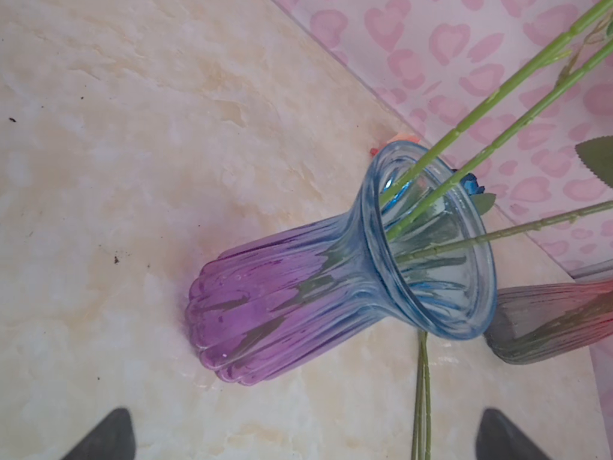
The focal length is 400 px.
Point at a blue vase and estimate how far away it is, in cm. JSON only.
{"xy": [294, 290], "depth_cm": 24.7}
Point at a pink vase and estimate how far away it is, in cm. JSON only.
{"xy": [550, 320], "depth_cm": 54.1}
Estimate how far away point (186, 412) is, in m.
0.310
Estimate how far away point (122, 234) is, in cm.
33.0
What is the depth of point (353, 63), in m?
0.667
